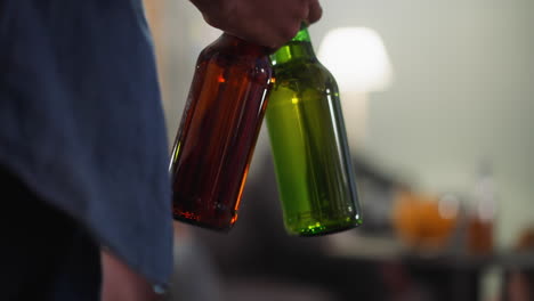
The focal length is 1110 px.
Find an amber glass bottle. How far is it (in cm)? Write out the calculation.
Location: (218, 131)
Edges: (197, 225), (241, 40)
Apparent size = √((241 - 197)² + (225 - 40)²) = 190 px
Physical size ≈ 15.8 cm
Distance = focal length × physical size / apparent size = 1110 × 15.8 / 190 = 92.3 cm
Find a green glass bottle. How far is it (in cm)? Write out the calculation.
Location: (309, 143)
Edges: (293, 38), (323, 234)
Apparent size = √((323 - 293)² + (234 - 38)²) = 198 px
Physical size ≈ 17.6 cm
Distance = focal length × physical size / apparent size = 1110 × 17.6 / 198 = 98.7 cm
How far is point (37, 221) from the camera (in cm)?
77.3
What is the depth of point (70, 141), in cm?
73.7
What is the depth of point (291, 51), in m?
1.04
